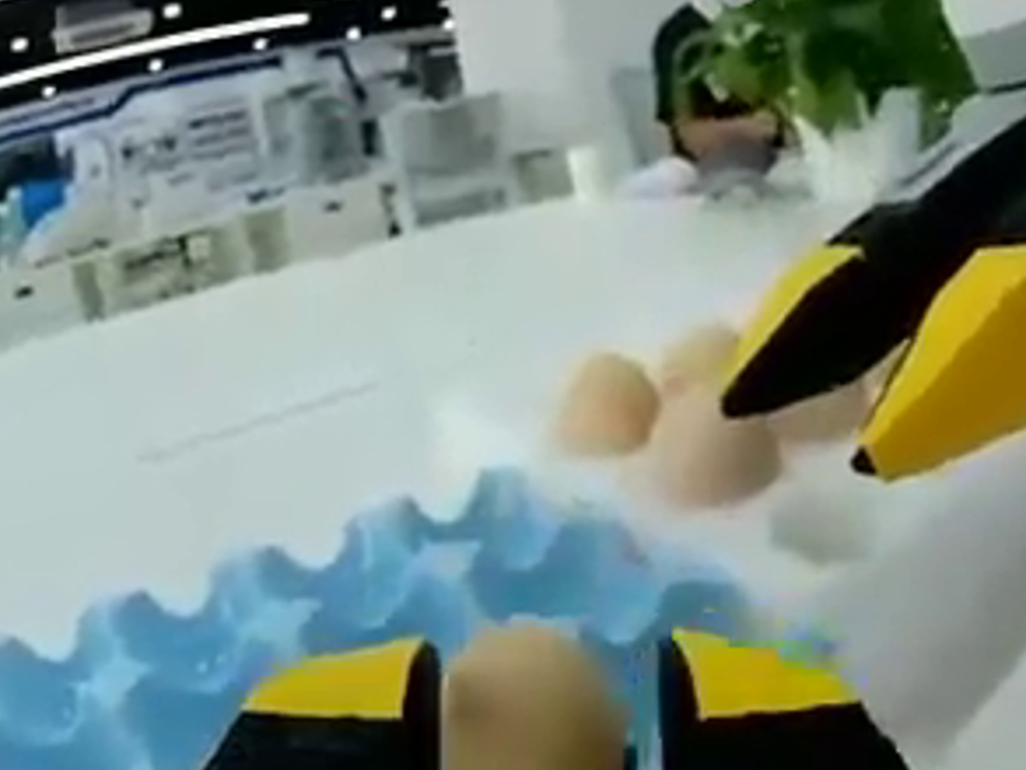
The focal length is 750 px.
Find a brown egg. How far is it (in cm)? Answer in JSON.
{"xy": [709, 460], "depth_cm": 21.3}
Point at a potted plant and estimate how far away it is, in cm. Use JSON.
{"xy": [849, 50], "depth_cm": 65.8}
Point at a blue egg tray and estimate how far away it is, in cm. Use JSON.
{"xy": [40, 747], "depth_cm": 12.9}
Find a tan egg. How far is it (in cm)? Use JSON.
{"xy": [530, 715], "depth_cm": 11.6}
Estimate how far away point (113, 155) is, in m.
5.006
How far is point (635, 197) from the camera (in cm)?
108.0
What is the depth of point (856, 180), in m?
0.765
